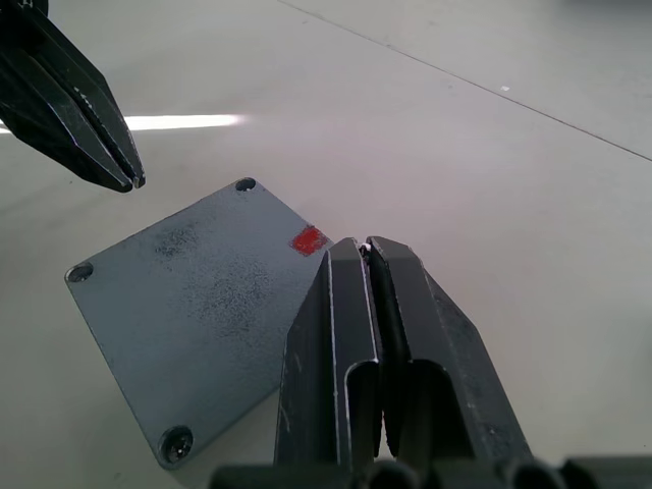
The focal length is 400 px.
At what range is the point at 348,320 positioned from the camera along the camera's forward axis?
0.065 metres

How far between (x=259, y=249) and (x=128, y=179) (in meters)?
0.048

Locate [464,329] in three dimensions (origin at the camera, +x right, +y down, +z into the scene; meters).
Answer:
(0.023, 0.015, 0.067)

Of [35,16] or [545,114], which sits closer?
[35,16]

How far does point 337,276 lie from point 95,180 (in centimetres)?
9.7

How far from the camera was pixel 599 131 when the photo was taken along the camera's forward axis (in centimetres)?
23.3

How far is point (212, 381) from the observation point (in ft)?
0.338

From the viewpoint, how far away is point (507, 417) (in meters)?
0.057

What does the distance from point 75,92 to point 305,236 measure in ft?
0.286

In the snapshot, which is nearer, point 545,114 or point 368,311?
point 368,311

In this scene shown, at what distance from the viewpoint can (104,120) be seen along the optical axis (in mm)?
129

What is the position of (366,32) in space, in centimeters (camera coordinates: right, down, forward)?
(3.4, -17.9, 33.9)

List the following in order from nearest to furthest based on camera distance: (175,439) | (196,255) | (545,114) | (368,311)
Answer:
1. (368,311)
2. (175,439)
3. (196,255)
4. (545,114)

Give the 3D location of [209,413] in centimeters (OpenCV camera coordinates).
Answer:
(-2.9, 4.2, 9.8)

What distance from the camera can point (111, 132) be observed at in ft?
0.423

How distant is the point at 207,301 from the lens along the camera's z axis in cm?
11.8

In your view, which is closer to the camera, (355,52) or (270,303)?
(270,303)

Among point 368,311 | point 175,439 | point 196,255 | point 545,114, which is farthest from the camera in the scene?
point 545,114

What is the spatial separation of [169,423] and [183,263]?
0.161ft

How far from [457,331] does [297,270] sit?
65 millimetres

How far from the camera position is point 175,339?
11.1 centimetres

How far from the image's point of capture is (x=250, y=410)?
10.8cm
